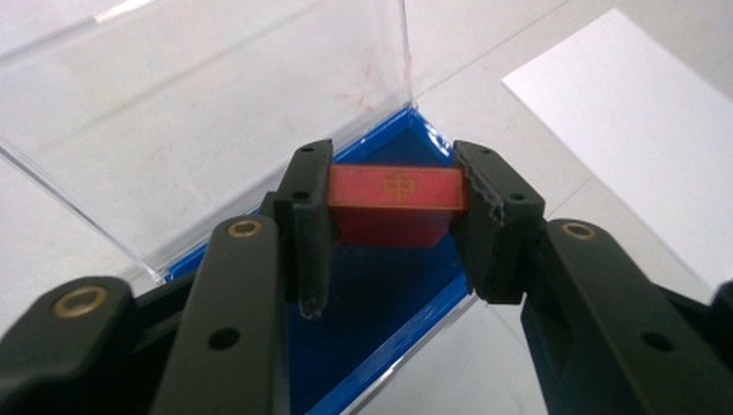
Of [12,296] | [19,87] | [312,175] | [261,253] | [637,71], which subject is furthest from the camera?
[637,71]

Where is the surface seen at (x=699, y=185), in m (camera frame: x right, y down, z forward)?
(0.177, -0.012, 0.198)

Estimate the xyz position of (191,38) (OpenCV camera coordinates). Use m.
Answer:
(-0.097, -0.093, 0.206)

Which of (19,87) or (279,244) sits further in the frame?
(19,87)

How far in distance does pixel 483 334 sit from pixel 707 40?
9.67 inches

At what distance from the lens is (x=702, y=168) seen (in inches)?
7.97

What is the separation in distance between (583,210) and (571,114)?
5.7 centimetres

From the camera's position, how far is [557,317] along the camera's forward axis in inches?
2.93

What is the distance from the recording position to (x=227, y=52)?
20.5cm

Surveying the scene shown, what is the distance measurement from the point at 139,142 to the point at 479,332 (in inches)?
7.14

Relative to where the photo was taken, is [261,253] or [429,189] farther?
[429,189]

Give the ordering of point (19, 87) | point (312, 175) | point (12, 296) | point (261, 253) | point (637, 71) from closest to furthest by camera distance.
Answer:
point (261, 253) < point (312, 175) < point (12, 296) < point (19, 87) < point (637, 71)

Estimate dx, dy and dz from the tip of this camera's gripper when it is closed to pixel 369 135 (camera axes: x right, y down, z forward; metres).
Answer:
(-0.004, -0.028, 0.065)

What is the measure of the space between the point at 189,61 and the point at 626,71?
0.253 m

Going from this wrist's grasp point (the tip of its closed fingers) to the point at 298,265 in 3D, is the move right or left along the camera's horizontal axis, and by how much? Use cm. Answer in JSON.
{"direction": "left", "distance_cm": 2.0}

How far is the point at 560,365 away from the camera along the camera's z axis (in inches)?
2.73

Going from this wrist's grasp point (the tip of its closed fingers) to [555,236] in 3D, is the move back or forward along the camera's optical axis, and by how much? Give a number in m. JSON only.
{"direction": "back", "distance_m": 0.032}

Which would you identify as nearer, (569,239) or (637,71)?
(569,239)

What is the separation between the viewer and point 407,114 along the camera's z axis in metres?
0.178

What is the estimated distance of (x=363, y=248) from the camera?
15.6 cm

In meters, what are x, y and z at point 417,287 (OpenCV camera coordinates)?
(0.020, 0.032, 0.152)

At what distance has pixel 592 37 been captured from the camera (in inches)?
9.12

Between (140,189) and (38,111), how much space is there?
6.8cm

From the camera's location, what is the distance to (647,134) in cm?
20.8

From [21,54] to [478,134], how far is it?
24.1cm

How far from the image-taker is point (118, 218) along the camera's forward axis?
0.166 m

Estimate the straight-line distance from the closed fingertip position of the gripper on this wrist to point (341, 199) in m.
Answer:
0.015
